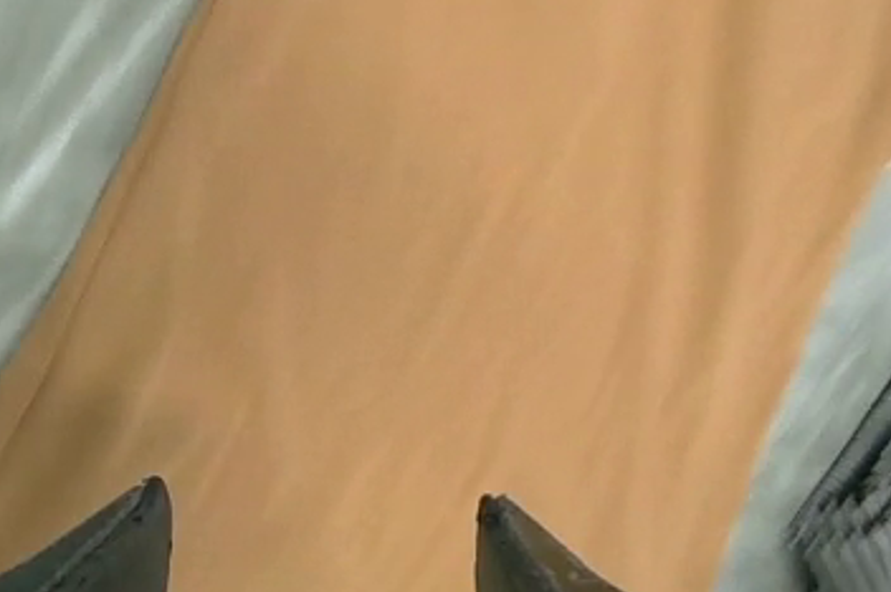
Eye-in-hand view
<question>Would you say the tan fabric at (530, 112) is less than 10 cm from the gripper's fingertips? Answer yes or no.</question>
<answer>No.</answer>
